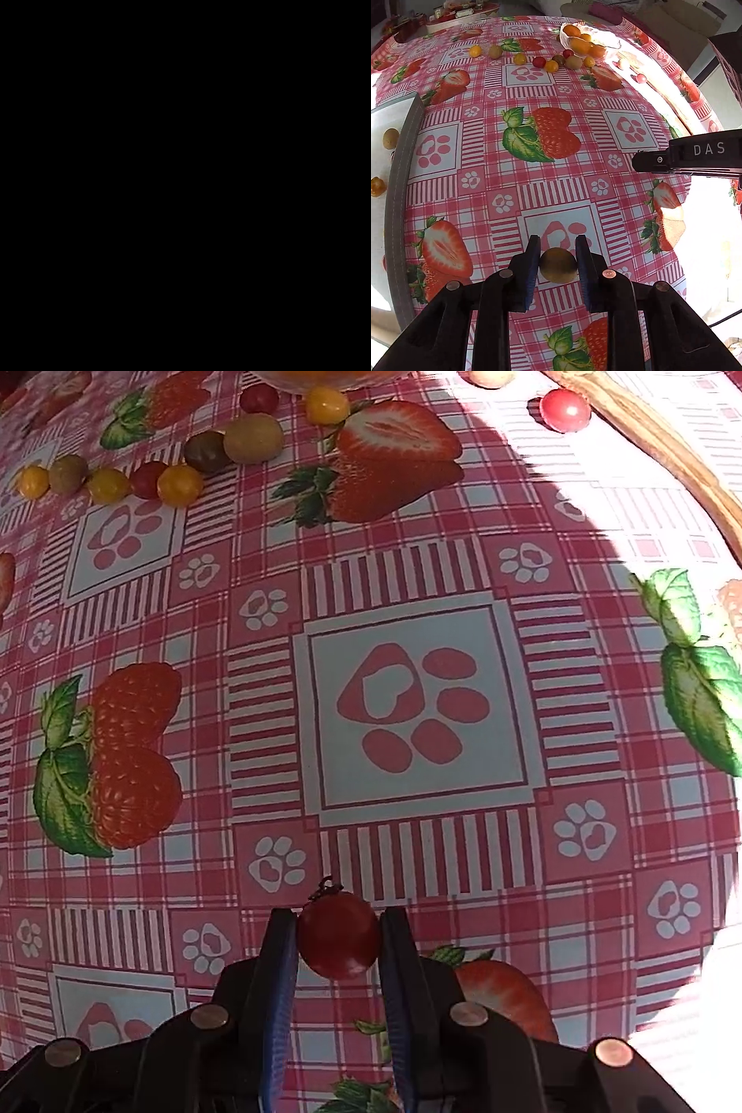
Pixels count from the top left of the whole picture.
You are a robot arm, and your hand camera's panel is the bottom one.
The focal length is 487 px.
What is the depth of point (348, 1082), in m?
0.139
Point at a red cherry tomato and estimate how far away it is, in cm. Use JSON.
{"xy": [338, 935], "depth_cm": 11.2}
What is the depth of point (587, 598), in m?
0.138
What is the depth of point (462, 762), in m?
0.143
